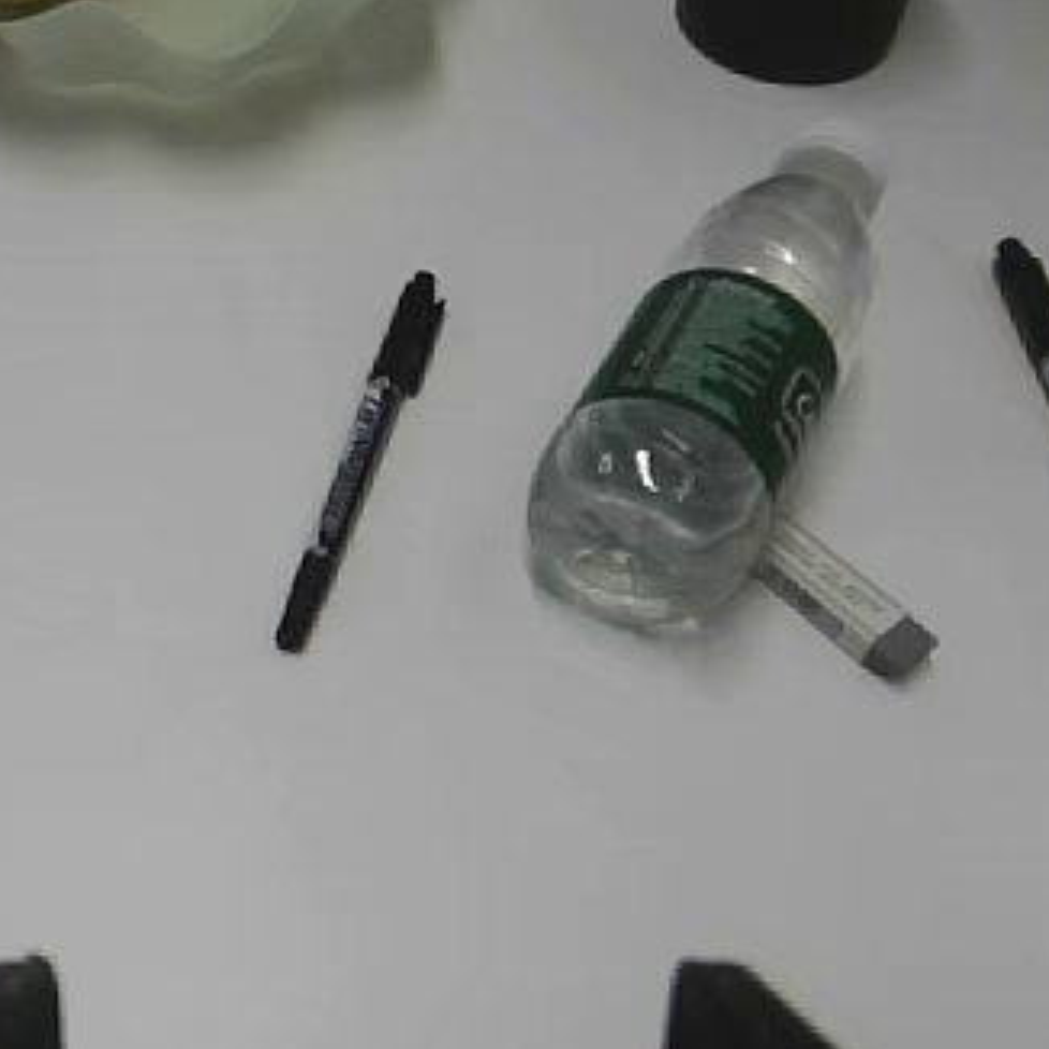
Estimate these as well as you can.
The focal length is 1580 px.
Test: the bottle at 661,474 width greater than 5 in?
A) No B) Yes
A
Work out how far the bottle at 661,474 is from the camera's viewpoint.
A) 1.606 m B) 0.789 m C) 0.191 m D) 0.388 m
D
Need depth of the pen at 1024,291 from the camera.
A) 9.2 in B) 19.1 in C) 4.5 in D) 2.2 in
B
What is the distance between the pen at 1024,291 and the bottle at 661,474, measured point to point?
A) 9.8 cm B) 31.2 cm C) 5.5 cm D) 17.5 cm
D
